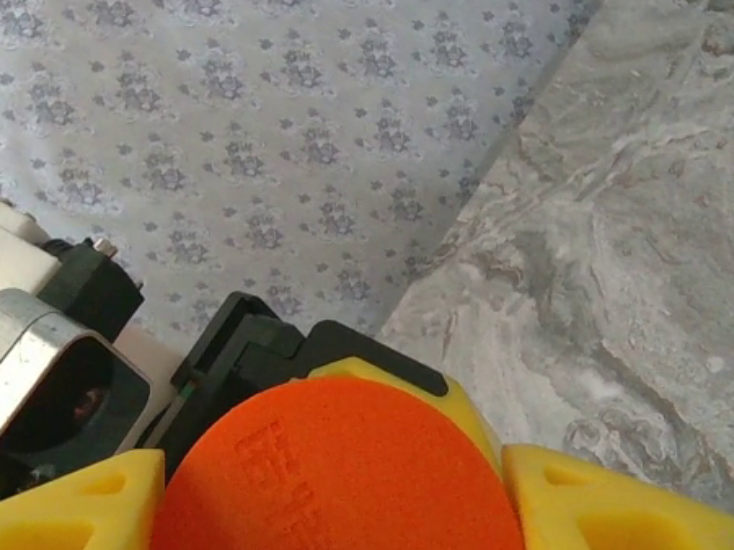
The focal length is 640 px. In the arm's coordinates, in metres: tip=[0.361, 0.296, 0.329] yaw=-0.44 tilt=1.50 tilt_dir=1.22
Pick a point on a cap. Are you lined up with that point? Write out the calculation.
Cap: at (338, 518)
Spot straight below the gripper: (332, 481)
Gap right in the image ~ 0.005 m
Gap up in the image ~ -0.010 m
Image right, in the arm's axes = (cos(yaw), sin(yaw)) = (cos(-0.44), sin(-0.44)) = (0.905, -0.426)
Image up, in the arm's axes = (-sin(yaw), cos(yaw)) = (0.426, 0.905)
Move = gap right * image right + gap up * image up = 0.005 * (0.905, -0.426) + (-0.010) * (0.426, 0.905) = (0.000, -0.011) m
Goal = tip + move = (0.361, 0.296) + (0.000, -0.011) = (0.361, 0.285) m
Length of the move = sqrt(0.000**2 + (-0.011)**2) = 0.011 m
Lined up (within 0.02 m)? 0.011 < 0.02, so yes
